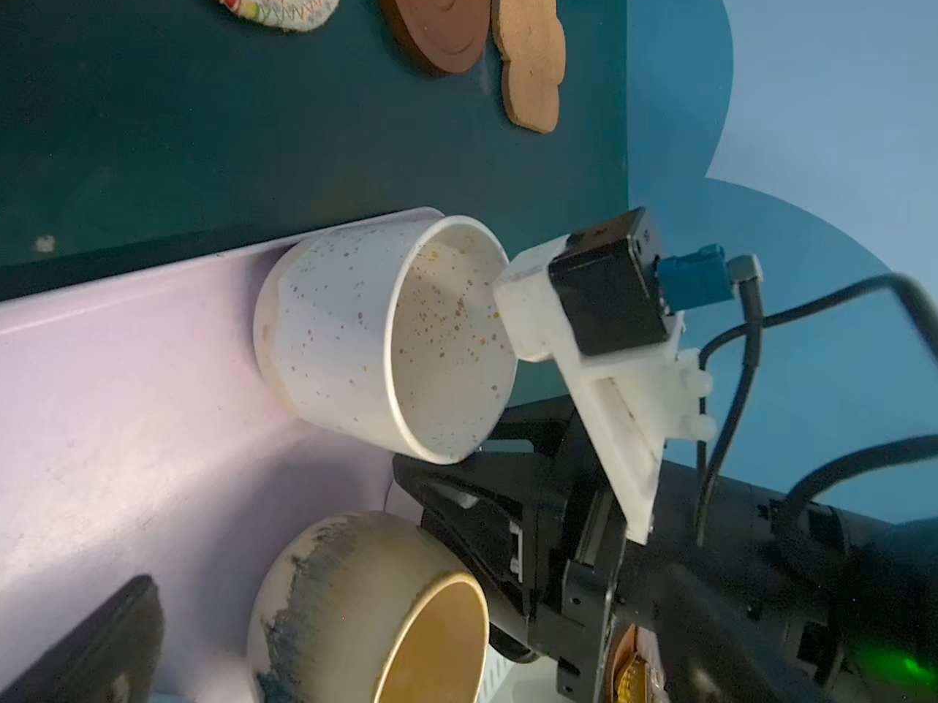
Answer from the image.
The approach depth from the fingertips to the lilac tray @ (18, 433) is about 7 centimeters.
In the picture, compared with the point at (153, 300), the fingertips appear lower.
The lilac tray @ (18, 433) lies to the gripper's left.
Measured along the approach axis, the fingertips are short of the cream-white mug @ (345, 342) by 9 centimeters.
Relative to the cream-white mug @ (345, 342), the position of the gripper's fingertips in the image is lower.
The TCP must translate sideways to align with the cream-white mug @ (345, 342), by 2 centimeters to the left.
